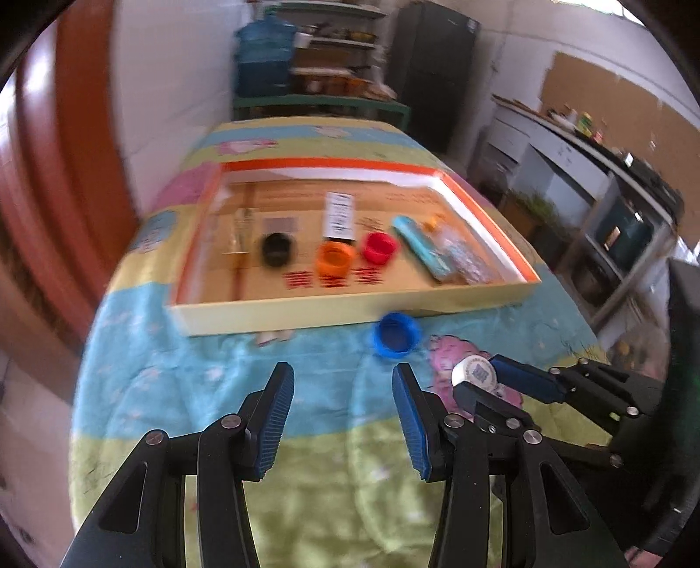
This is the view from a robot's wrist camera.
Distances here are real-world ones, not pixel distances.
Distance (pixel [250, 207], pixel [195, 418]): 0.22 m
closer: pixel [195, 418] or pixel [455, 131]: Pixel [195, 418]
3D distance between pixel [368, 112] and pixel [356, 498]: 2.52 m
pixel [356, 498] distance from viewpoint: 0.12 m
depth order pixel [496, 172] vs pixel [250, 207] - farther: Pixel [496, 172]
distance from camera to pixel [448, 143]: 2.08 m
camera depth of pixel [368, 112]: 1.94 m
